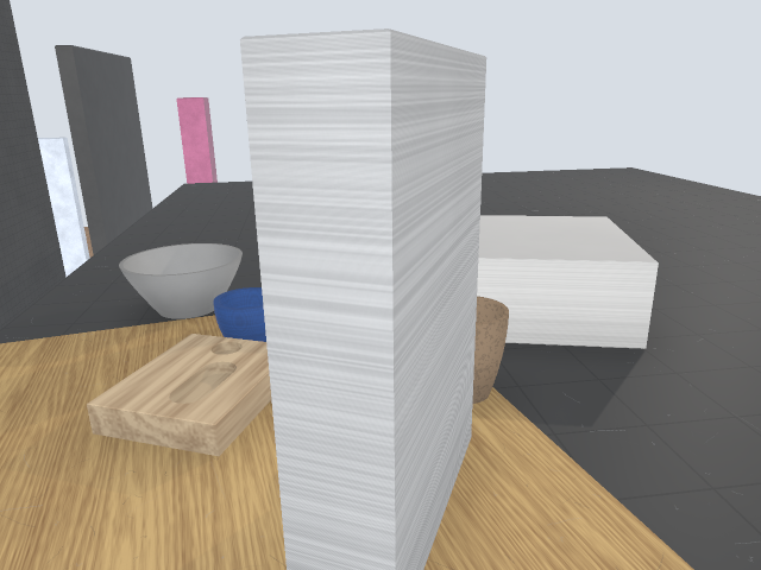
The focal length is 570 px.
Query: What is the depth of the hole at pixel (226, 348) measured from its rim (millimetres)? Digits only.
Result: 7
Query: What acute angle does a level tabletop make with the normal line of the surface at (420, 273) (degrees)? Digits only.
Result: 0
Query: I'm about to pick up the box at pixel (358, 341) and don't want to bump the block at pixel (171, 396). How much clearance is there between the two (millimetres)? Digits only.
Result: 89
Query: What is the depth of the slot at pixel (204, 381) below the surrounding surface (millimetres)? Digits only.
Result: 9
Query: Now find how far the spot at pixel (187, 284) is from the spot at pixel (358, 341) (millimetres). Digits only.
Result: 359
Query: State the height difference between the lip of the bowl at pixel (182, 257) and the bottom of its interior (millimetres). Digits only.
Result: 45
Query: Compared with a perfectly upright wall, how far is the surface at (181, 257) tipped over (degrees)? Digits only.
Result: 25
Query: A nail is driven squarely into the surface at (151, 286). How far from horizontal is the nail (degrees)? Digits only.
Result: 26
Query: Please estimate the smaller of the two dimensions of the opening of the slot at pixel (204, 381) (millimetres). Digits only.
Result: 24
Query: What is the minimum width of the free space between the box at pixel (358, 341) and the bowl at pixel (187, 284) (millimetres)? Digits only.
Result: 235
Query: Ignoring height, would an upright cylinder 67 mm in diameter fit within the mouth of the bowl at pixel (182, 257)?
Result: Yes
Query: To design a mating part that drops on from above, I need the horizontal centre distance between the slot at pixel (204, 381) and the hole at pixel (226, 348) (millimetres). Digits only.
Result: 50
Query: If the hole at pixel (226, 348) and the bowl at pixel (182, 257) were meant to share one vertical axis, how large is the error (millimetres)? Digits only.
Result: 157
